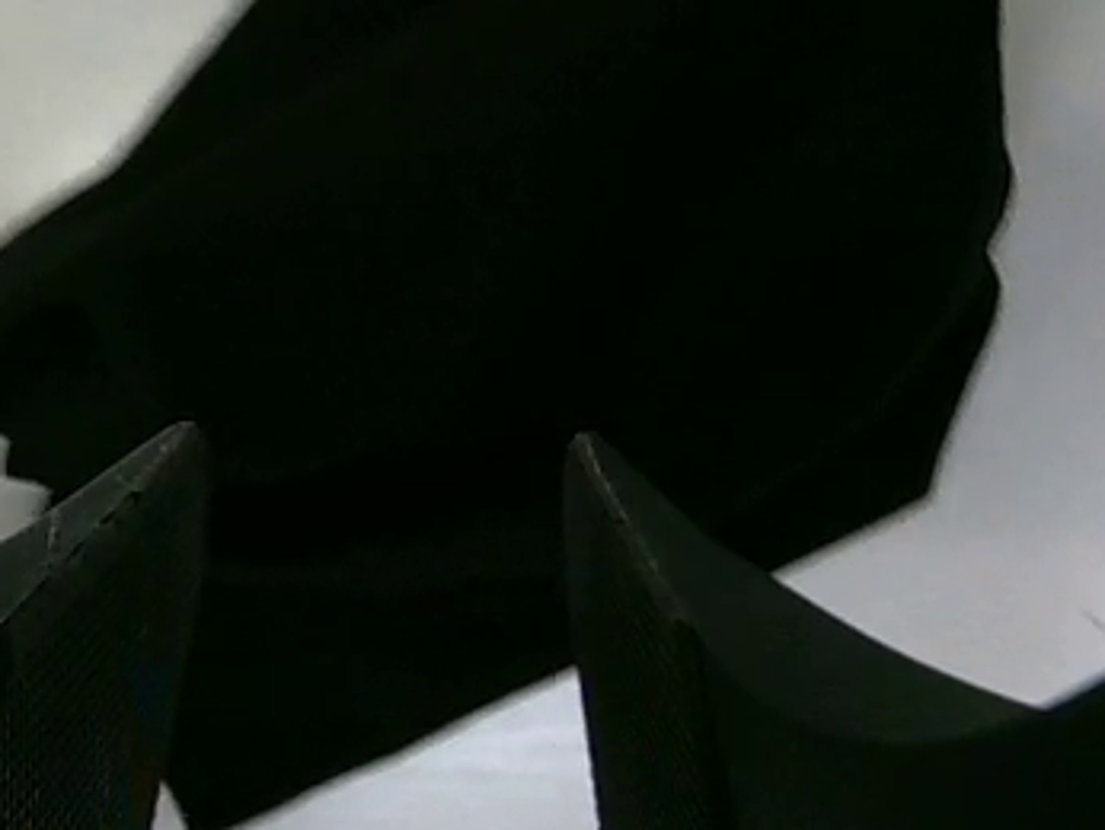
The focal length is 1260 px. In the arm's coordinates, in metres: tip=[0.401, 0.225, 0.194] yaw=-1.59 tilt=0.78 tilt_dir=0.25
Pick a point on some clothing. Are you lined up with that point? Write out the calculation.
Clothing: pixel (563, 180)
Going straight down, the gripper lands at: (581, 303)
Offset right in the image ≈ -0.004 m
Offset up in the image ≈ 0.028 m
Image right, in the arm's axes = (cos(yaw), sin(yaw)) = (cos(-1.59), sin(-1.59)) = (-0.019, -1.000)
Image up, in the arm's axes = (-sin(yaw), cos(yaw)) = (1.000, -0.019)
Move = offset right · image right + offset up · image up = -0.004 · (-0.019, -1.000) + 0.028 · (1.000, -0.019) = (0.028, 0.003) m
Goal = tip + move = (0.401, 0.225) + (0.028, 0.003) = (0.429, 0.228) m
Distance to move = √(0.028² + 0.003²) = 0.028 m
Lined up (within 0.02 m)? 0.028 ≥ 0.02, so no
